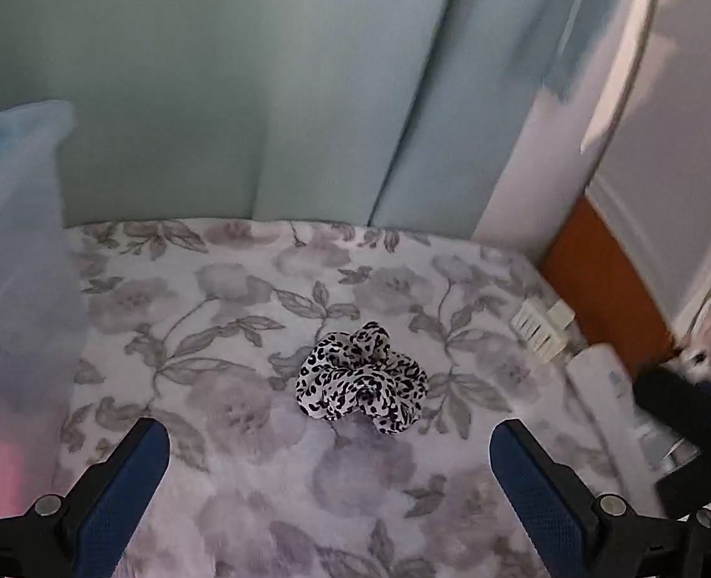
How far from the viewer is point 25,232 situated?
131 millimetres

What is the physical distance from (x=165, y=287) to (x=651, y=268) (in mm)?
408

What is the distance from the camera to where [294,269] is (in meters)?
0.329

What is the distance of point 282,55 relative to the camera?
0.775 feet

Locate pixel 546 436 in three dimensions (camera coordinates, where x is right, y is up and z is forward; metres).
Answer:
(0.145, -0.107, 0.256)

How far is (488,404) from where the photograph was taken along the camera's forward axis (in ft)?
0.881

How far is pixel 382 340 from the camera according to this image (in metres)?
0.252

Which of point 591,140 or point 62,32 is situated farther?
point 591,140

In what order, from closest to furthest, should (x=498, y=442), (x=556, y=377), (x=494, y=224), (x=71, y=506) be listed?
1. (x=71, y=506)
2. (x=498, y=442)
3. (x=556, y=377)
4. (x=494, y=224)

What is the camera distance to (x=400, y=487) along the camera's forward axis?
0.210m

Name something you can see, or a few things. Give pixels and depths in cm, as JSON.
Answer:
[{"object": "black-and-white spotted scrunchie", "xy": [360, 387], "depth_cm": 20.9}, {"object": "floral-covered bench", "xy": [265, 542], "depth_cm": 17.1}, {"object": "pale green curtain", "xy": [214, 50], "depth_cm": 22.3}]

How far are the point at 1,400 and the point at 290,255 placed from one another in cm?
25.6

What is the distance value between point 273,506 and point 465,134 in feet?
1.028

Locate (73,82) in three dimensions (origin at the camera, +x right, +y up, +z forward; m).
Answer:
(-0.191, 0.148, 0.195)

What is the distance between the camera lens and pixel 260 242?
0.339 m

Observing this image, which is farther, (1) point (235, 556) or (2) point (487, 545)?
(2) point (487, 545)

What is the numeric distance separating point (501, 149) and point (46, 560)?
40.7 cm

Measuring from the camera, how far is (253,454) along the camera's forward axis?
0.680 feet
